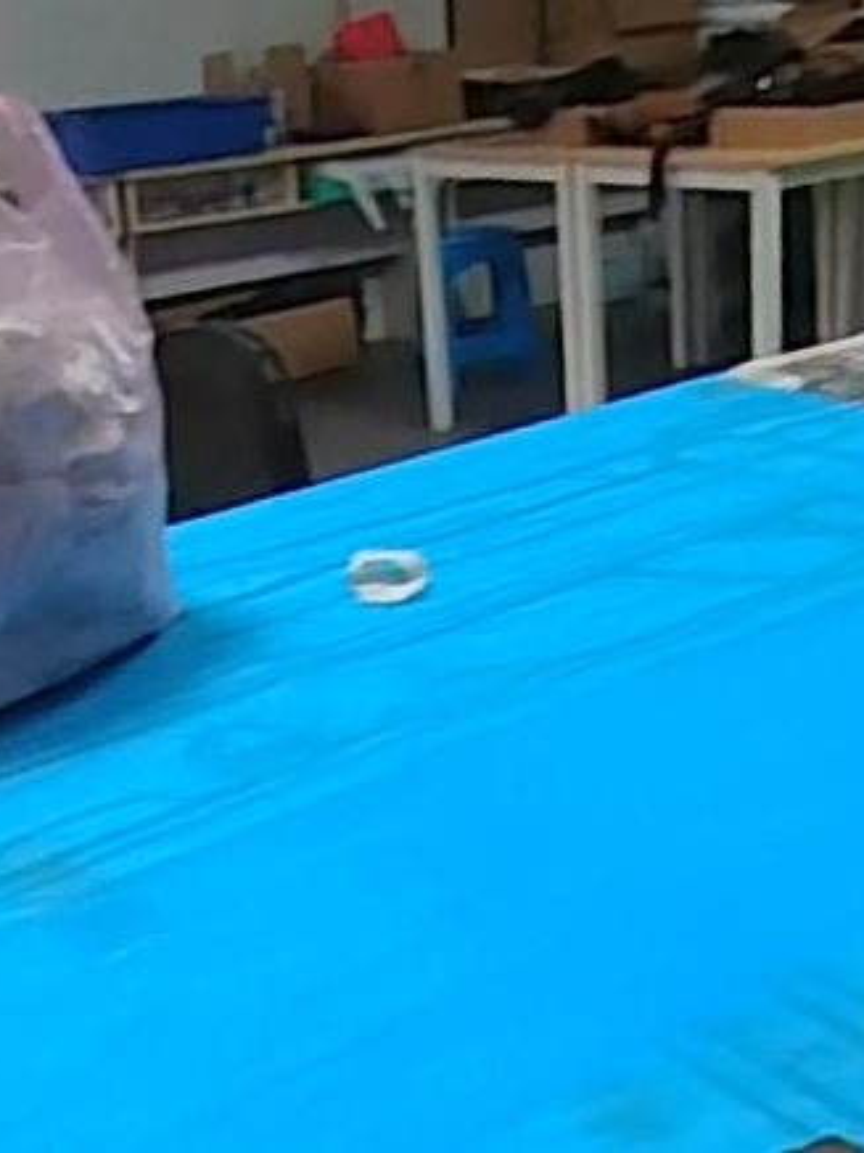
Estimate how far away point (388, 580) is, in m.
1.137
